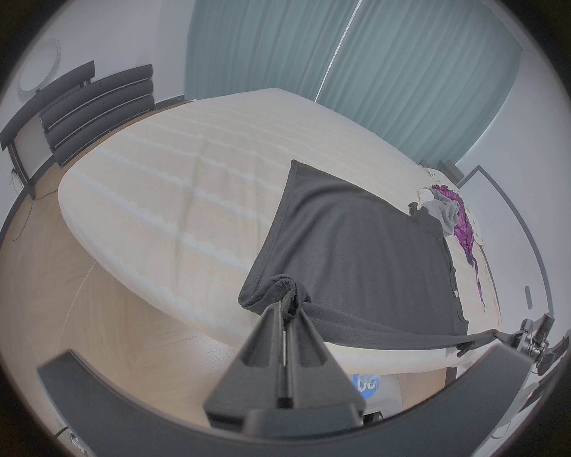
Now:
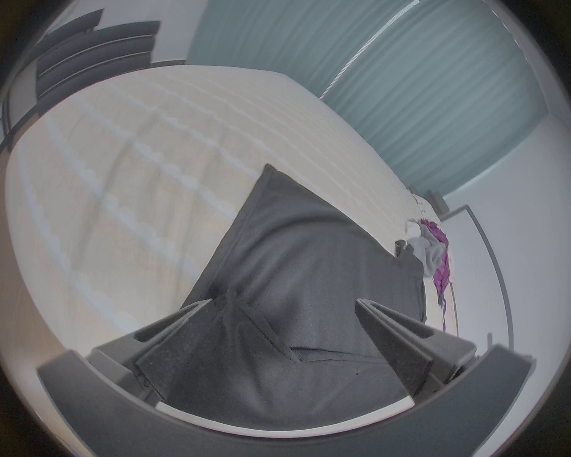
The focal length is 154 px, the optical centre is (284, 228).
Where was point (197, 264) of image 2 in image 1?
[268, 218]
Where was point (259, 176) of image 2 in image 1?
[289, 168]
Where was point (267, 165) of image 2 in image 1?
[293, 160]
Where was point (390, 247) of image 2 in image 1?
[403, 209]
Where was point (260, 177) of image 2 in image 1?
[290, 169]
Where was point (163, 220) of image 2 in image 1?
[240, 198]
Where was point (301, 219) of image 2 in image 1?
[325, 190]
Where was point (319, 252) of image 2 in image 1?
[343, 210]
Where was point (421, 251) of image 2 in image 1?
[436, 211]
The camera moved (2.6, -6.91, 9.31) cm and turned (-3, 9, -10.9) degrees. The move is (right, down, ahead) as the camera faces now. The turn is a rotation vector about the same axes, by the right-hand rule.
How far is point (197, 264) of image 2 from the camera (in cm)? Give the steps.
In image 1: (268, 218)
Lens distortion: too large to triangulate
Depth ≈ 13.4 cm
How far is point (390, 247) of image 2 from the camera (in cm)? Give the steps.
In image 1: (403, 209)
Lens distortion: too large to triangulate
Depth ≈ 37.4 cm
